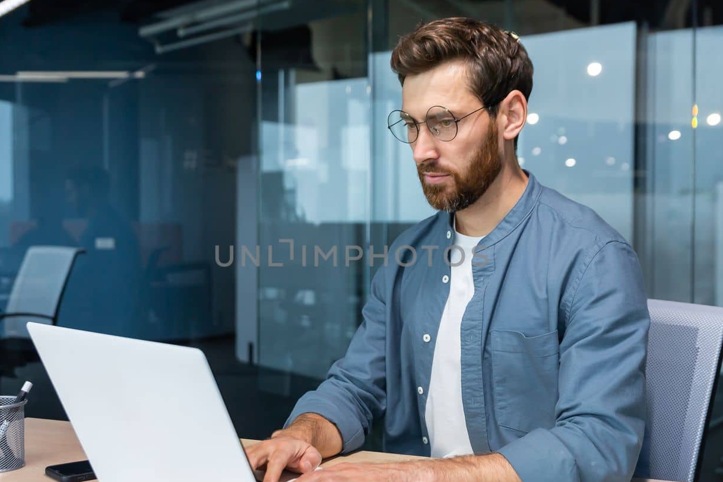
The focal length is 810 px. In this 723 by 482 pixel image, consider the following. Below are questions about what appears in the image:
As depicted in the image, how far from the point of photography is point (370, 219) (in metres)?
4.42

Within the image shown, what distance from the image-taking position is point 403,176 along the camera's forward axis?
4381 mm

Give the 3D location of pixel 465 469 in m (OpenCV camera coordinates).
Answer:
(0.15, 0.34, 1.19)

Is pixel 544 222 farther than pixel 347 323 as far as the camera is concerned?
No

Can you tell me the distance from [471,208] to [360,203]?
2661mm

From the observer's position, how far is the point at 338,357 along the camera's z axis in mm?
4431

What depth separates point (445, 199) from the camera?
170cm

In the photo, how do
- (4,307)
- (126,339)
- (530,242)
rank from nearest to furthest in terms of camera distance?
(126,339), (530,242), (4,307)

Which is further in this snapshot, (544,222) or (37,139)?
(37,139)

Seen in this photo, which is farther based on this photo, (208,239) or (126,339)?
(208,239)

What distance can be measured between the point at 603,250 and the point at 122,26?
354cm

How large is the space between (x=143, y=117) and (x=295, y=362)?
157 centimetres

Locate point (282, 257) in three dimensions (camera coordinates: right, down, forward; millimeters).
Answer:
(-438, 90, 4481)

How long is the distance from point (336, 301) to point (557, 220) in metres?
2.92

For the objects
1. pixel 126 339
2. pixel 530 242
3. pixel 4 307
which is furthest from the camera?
pixel 4 307

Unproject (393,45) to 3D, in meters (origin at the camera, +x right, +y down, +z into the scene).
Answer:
(0.17, -1.05, 4.38)

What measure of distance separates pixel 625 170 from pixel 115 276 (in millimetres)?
2674

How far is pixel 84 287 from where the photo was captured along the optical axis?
168 inches

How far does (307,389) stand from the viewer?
14.6 ft

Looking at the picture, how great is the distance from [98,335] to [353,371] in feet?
2.57

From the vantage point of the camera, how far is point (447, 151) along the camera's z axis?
1.67 metres

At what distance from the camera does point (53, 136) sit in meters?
4.11

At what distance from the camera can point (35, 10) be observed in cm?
408
